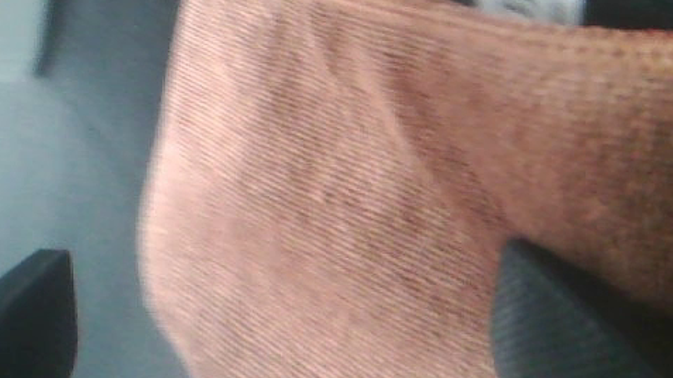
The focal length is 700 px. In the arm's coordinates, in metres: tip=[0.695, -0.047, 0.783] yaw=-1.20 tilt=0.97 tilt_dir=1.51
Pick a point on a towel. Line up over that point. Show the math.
Towel: pixel (380, 224)
Where the gripper would land: (400, 272)
Error right in the image ≈ -0.005 m
Error up in the image ≈ 0.008 m
Image right, in the arm's axes = (cos(yaw), sin(yaw)) = (cos(-1.20), sin(-1.20)) = (0.362, -0.932)
Image up, in the arm's axes = (-sin(yaw), cos(yaw)) = (0.932, 0.362)
Move = error right * image right + error up * image up = -0.005 * (0.362, -0.932) + 0.008 * (0.932, 0.362) = (0.006, 0.008) m
Goal = tip + move = (0.695, -0.047) + (0.006, 0.008) = (0.701, -0.039) m
Distance to move = sqrt(0.006^2 + 0.008^2) = 0.010 m
Lined up already (within 0.02 m)? 0.010 < 0.02, so yes
